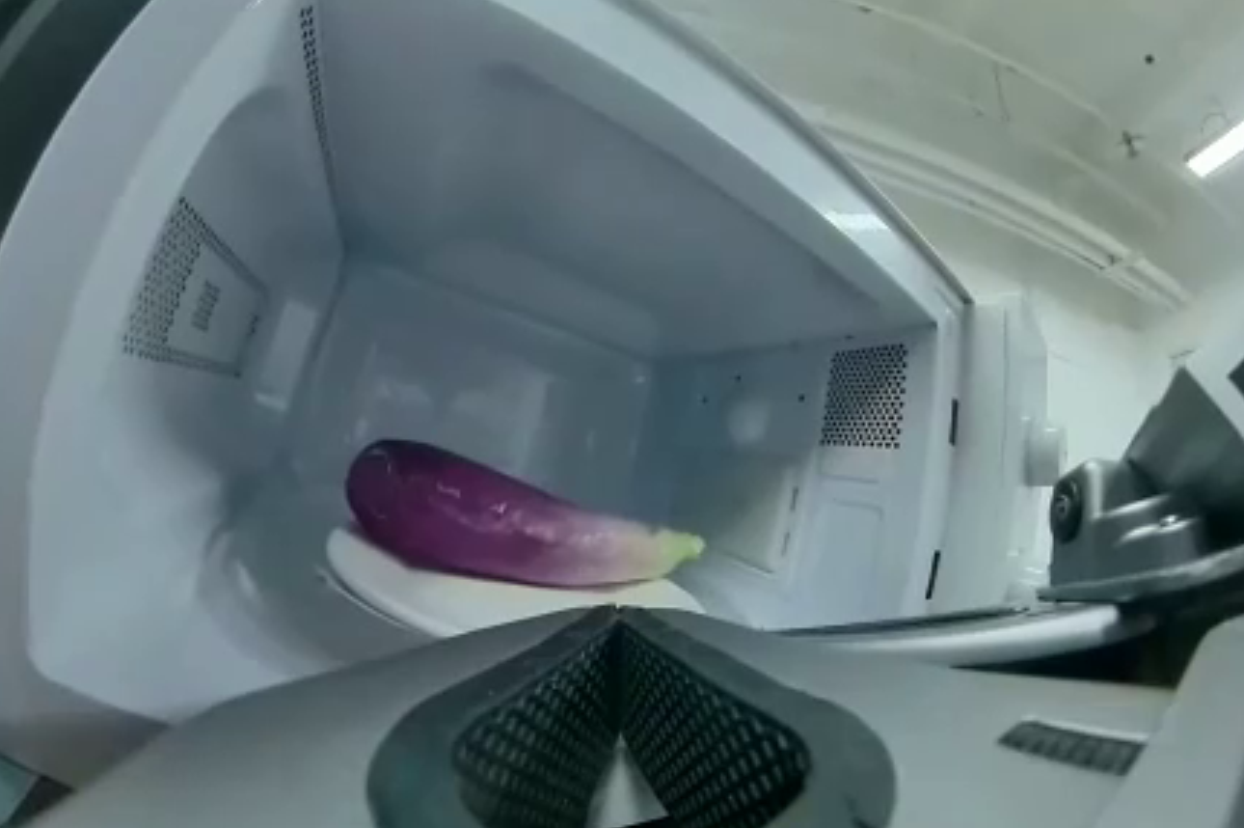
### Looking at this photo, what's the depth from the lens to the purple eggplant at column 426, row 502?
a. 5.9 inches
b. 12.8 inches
a

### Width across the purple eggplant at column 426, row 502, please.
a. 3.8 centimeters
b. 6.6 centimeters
a

